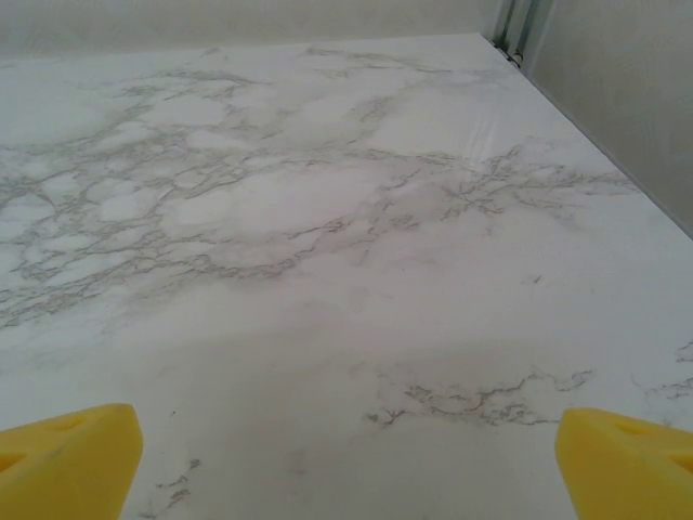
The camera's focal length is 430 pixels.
Between the spot at pixel (x=270, y=484) and the spot at pixel (x=481, y=436), how far is it (centimetres)?
Answer: 7.9
The spot at pixel (x=481, y=436) and the spot at pixel (x=560, y=80): how much farther off is the second one (centimetres)?
Answer: 24.3
If I'm looking through this camera, how far away is the spot at pixel (x=517, y=342) (centimetres)?
Answer: 18.8
What depth would a depth sensor at the camera report for the spot at pixel (x=392, y=215) (centimetres)?
Answer: 23.9
which of the spot at pixel (x=270, y=484) and the spot at pixel (x=316, y=174) does the camera see from farther away
Answer: spot at pixel (x=316, y=174)
Along the viewing direction, how far away is the spot at pixel (x=260, y=317) (centimetres)?
Answer: 19.1
